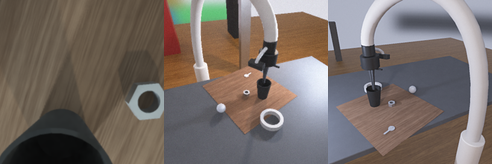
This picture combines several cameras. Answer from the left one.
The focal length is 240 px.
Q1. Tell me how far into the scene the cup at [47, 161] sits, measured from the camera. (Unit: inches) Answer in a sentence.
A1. The distance from the camera to the cup at [47, 161] is 8.6in.

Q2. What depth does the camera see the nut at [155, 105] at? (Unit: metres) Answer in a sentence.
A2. The range from the camera to the nut at [155, 105] is 0.225m.

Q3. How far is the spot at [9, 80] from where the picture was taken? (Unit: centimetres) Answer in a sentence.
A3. Relative to the camera, the spot at [9, 80] sits at a depth of 22.5cm.

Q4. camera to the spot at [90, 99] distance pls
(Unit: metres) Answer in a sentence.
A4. The spot at [90, 99] appears at a camera distance of 0.231m.

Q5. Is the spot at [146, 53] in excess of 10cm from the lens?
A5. yep

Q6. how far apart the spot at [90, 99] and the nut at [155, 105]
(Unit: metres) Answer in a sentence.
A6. The distance from the spot at [90, 99] to the nut at [155, 105] is 0.062m.

